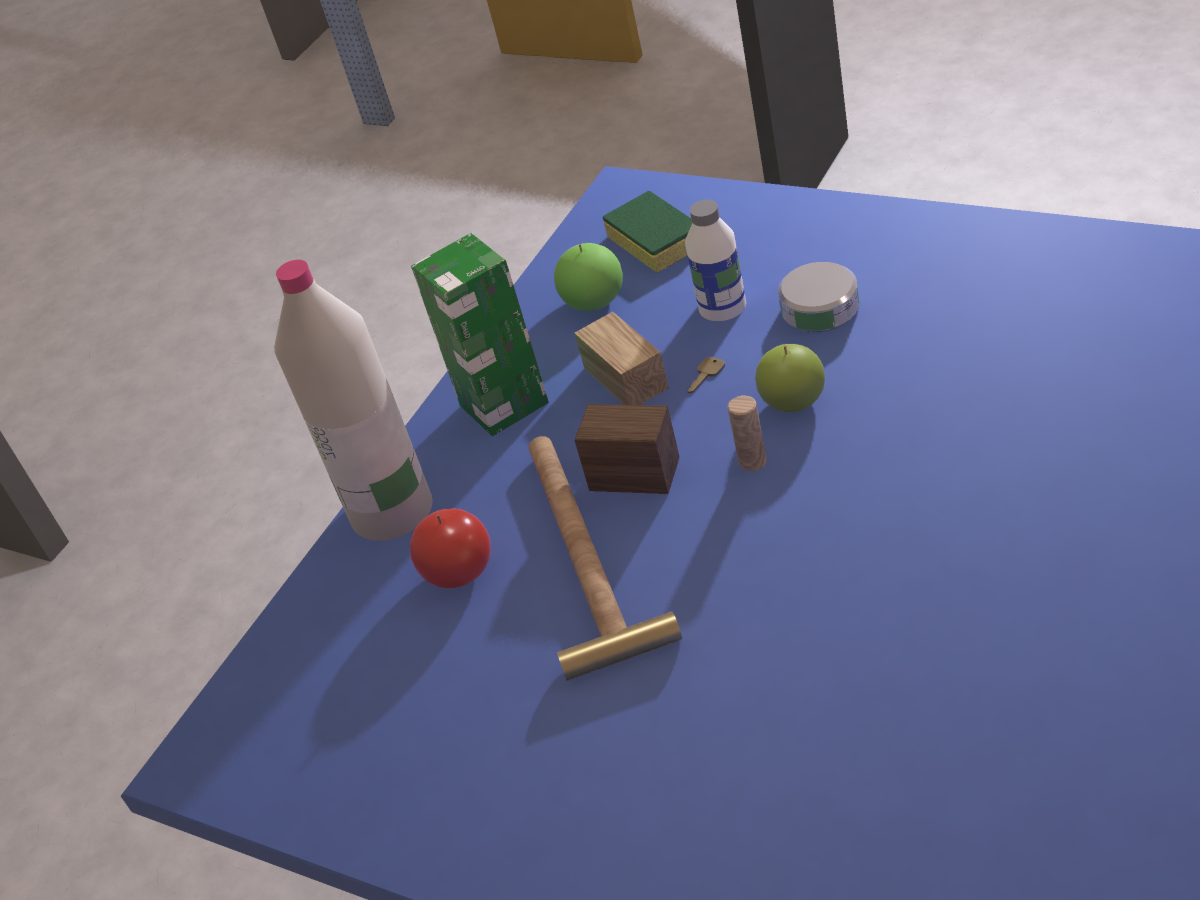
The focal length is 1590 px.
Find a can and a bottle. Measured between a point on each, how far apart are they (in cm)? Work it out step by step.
Can: at (818, 296), depth ≈ 169.8 cm
Bottle: at (349, 408), depth ≈ 149.5 cm
Difference in the image plane ≈ 48.4 cm
Depth difference = 169.8 - 149.5 = 20.3 cm
Straight-line distance = sqrt(difference in the image plane^2 + depth difference^2) = sqrt(48.4^2 + 20.3^2) = 52.5 cm
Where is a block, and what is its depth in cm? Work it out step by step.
Position in the image: (627, 448)
Edges: (576, 447), (677, 449)
Size in pixels = sqrt((677 - 576)^2 + (449 - 447)^2) = 101 px
Actual size ≈ 10.1 cm
Depth = focal length * actual size / size in pixels = 1590 * 10.1 / 101 = 159.0 cm
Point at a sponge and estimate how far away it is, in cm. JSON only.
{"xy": [649, 230], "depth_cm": 185.7}
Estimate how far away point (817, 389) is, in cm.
159.6
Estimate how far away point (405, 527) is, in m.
1.607
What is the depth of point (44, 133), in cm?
408.2
